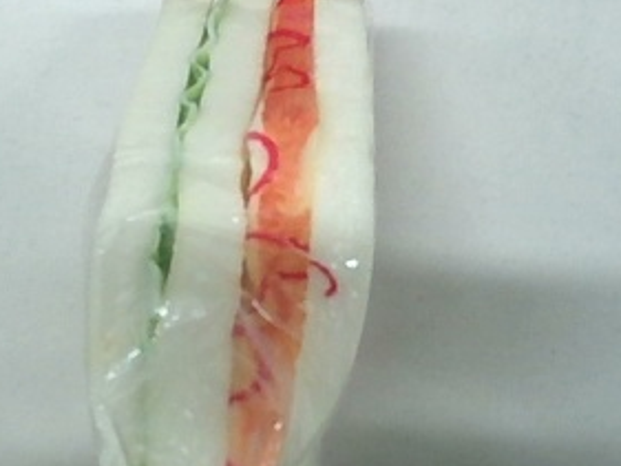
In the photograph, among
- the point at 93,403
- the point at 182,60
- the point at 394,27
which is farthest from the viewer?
the point at 394,27

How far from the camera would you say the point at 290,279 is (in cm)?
13.5

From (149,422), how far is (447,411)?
0.152 metres

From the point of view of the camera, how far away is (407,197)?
0.828ft

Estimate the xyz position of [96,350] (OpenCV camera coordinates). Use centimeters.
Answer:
(-3.3, 1.8, 13.1)

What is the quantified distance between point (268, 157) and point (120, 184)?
0.082ft

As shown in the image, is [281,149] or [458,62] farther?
[458,62]

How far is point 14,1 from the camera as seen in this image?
241 mm

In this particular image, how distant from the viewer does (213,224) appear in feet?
0.440

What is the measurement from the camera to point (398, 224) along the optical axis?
253 mm

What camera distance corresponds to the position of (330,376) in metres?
0.135

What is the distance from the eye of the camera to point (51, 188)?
0.248m

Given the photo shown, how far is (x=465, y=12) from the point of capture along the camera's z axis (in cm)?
24.6

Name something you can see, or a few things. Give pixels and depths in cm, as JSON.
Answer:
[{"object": "sandwich", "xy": [233, 268], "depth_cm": 13.3}]

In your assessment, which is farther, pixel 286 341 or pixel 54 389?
pixel 54 389

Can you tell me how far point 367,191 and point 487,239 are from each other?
0.393ft

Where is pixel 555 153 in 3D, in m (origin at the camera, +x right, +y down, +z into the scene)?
(0.071, -0.023, 0.253)
